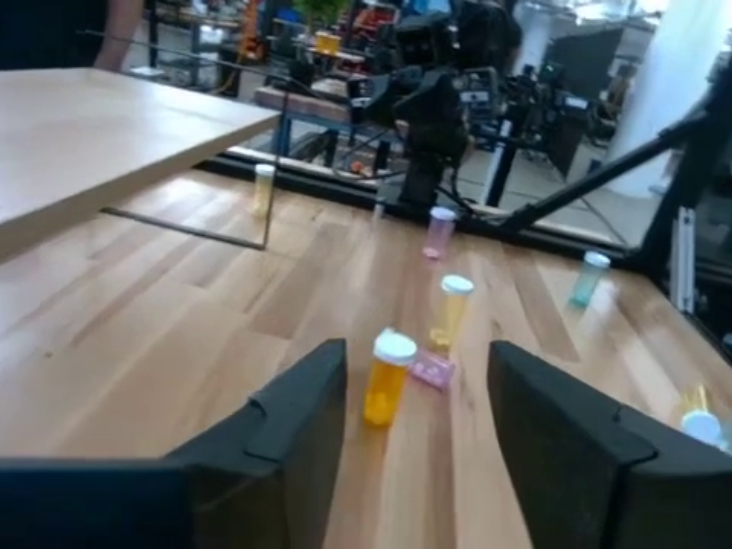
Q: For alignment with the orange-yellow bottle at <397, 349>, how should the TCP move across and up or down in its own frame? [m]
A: left: 0.001, down: 0.095
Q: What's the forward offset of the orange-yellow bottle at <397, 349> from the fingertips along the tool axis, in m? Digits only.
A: 0.184
